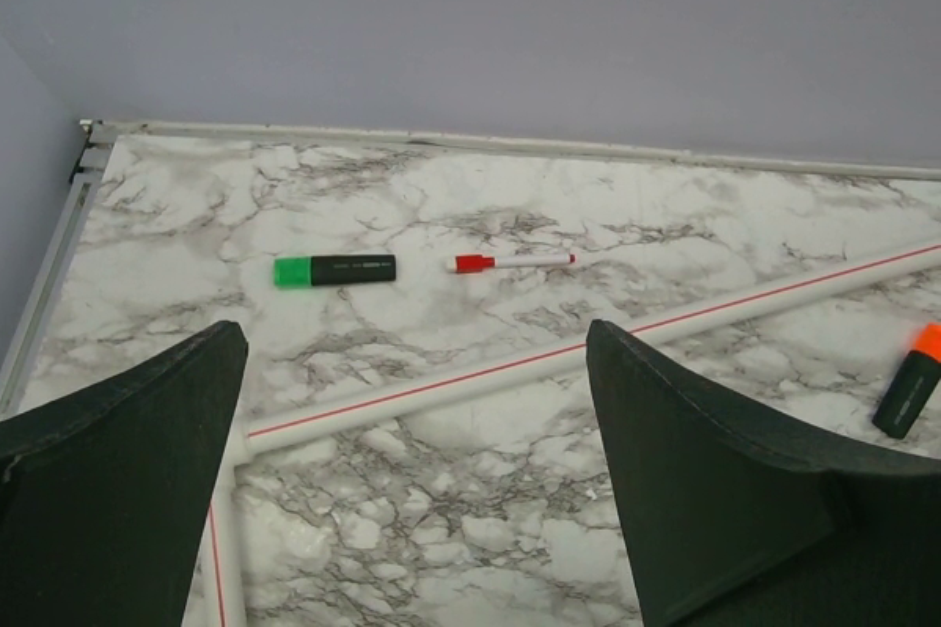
From fingertips to the white pipe @ (307, 423), what's the distance, in centimetres? Reply in plain English. 34.8 cm from the fingertips.
